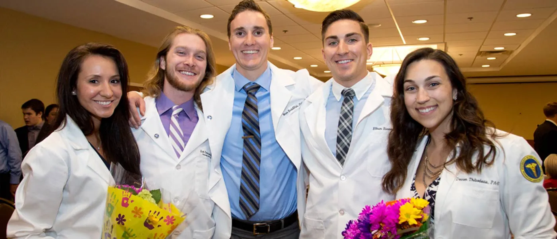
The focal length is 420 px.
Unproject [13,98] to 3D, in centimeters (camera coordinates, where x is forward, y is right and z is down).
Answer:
(613, -383, -31)

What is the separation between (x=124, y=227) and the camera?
1526 mm

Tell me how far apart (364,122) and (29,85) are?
19.2ft

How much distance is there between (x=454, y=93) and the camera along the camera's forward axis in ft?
6.34

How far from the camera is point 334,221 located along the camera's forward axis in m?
2.28

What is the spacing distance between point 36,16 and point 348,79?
579 centimetres

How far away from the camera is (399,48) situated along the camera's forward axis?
32.1 feet

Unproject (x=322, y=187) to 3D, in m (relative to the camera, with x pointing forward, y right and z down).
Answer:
(2.34, 0.24, 0.38)

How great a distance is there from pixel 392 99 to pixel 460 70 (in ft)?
1.32

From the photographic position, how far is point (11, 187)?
5539mm

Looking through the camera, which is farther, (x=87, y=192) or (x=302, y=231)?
(x=302, y=231)

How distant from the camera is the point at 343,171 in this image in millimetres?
2273

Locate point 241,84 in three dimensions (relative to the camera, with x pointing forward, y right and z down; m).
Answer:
(2.67, -0.23, -0.22)

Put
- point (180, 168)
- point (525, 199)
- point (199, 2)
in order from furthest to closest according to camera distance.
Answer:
1. point (199, 2)
2. point (180, 168)
3. point (525, 199)

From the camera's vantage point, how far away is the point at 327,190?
2311mm

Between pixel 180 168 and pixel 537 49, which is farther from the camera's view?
pixel 537 49

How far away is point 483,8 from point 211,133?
17.8 ft

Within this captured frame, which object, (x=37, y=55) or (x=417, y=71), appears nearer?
(x=417, y=71)

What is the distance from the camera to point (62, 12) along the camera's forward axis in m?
6.18

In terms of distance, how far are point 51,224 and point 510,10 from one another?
6.63 meters

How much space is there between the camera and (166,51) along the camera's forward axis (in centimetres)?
260

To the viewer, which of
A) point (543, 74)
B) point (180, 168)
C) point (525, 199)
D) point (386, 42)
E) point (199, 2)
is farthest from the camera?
point (543, 74)

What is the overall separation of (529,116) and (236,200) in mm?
15582
